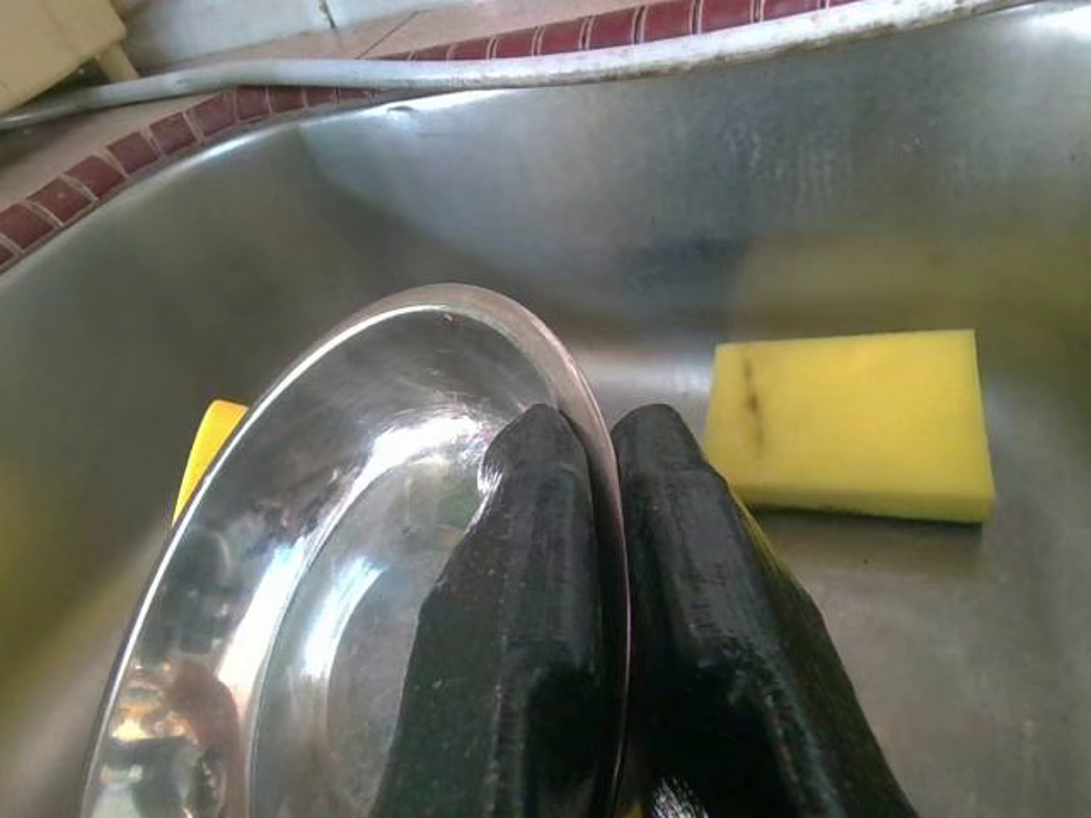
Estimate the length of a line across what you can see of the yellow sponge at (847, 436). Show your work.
Real size ≈ 6.7 cm
Edge pixels: (842, 336), (851, 514)
Size in the image = √((851 − 842)² + (514 − 336)²) = 178 px
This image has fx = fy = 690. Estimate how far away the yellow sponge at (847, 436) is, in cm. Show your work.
Distance from the camera = focal length × real size ÷ size in the image = 690 × 6.7 ÷ 178 = 26.0 cm
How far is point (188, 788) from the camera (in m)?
0.16
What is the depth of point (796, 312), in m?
0.26
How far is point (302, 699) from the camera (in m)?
0.17
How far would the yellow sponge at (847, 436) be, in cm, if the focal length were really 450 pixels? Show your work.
Distance from the camera = focal length × real size ÷ size in the image = 450 × 6.7 ÷ 178 = 16.9 cm
